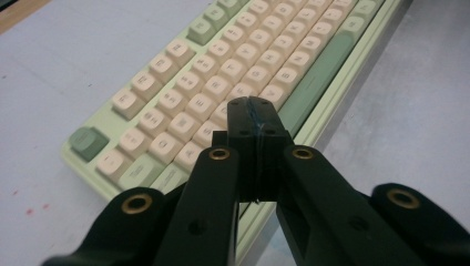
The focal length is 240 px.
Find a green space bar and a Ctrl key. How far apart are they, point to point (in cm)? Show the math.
Green space bar: at (304, 98), depth ≈ 16.3 cm
Ctrl key: at (89, 141), depth ≈ 15.6 cm
Gap across the image ≈ 14.5 cm
Depth gap = 16.3 - 15.6 = 0.7 cm
Straight-line distance = sqrt(gap across the image^2 + depth gap^2) = sqrt(14.5^2 + 0.7^2) = 14.5 cm
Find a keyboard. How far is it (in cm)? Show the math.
Location: (279, 51)
Edges: (71, 135), (380, 34)
Apparent size = sqrt((380 - 71)^2 + (135 - 34)^2) = 325 px
Real size ≈ 24.4 cm
Depth = focal length * real size / apparent size = 240 * 24.4 / 325 = 18.0 cm
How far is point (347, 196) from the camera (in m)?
0.06
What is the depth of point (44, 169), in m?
0.19
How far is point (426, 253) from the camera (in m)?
0.05
